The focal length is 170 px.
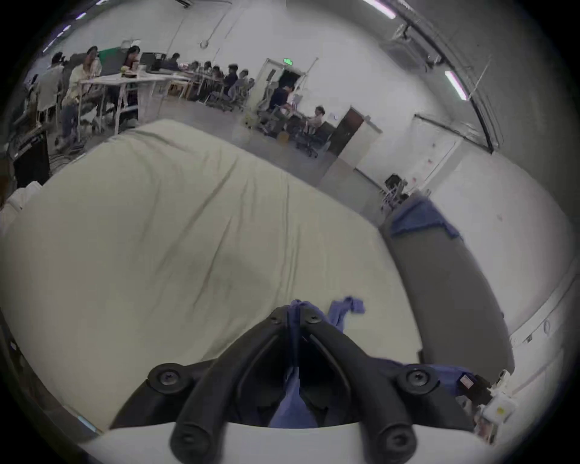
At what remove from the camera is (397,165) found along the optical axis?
641.9cm

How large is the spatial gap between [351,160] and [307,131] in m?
3.39

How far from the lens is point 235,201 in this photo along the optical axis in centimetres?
68.6

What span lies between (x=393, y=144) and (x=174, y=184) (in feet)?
26.33

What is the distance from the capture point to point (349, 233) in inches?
41.45

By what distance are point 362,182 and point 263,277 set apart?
6327 mm

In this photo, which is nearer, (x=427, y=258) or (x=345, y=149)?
(x=427, y=258)

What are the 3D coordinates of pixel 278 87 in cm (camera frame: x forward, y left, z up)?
(282.0, 24.2, 310.1)

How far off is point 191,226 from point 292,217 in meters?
0.47

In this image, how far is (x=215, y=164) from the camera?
785 millimetres

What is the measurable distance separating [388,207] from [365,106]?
415.8 centimetres

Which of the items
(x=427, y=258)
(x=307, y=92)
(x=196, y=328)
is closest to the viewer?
(x=196, y=328)

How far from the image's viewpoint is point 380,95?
15.265ft

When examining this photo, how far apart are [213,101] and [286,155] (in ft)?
8.66

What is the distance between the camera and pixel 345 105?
5153 mm

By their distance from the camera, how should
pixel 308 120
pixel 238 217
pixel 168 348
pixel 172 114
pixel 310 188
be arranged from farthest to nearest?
pixel 308 120 → pixel 172 114 → pixel 310 188 → pixel 238 217 → pixel 168 348

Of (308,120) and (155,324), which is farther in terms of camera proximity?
(308,120)

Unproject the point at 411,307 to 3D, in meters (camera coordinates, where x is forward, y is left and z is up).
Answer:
(0.852, -0.769, -0.478)

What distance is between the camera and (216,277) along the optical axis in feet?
1.44

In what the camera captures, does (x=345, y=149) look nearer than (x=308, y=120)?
No

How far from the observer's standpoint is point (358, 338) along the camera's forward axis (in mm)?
542

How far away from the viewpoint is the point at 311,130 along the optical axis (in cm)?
399.7

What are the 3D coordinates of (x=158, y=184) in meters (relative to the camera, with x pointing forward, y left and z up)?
(0.511, 0.500, 0.182)
